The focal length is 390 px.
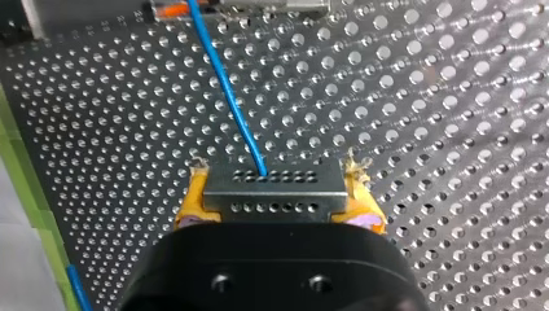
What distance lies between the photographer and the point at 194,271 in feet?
0.246

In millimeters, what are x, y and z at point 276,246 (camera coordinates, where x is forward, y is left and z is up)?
(81, -1, -18)

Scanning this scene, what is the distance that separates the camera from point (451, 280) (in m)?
0.308

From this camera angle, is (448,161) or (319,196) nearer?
(319,196)

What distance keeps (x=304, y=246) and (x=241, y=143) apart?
0.861 ft

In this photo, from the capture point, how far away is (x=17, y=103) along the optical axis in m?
0.438

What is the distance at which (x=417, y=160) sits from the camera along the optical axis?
0.936 ft

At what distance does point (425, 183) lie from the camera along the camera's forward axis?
0.289 meters

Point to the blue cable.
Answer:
(227,91)

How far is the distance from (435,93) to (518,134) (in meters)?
0.058

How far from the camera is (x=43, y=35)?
1.273 feet

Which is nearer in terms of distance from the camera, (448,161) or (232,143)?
(448,161)

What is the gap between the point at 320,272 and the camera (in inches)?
2.91

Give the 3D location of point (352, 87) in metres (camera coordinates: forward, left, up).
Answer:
(0.285, -0.058, 0.053)

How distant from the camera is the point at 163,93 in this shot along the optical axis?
354 mm

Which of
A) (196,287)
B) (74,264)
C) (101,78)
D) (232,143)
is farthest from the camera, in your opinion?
(74,264)

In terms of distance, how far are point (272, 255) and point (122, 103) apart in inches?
13.41

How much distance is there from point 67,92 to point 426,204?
0.359 m
